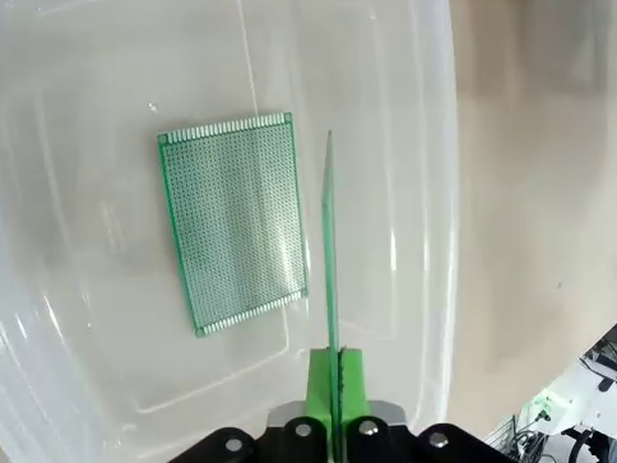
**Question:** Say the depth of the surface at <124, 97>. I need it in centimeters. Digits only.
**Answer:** 21.1

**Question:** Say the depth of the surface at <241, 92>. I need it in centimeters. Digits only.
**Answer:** 24.4

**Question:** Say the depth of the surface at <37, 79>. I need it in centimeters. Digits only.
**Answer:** 18.5

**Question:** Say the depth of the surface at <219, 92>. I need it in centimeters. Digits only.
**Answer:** 23.7

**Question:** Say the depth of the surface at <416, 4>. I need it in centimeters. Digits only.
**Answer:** 17.8

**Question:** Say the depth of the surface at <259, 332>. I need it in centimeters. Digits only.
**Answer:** 29.1

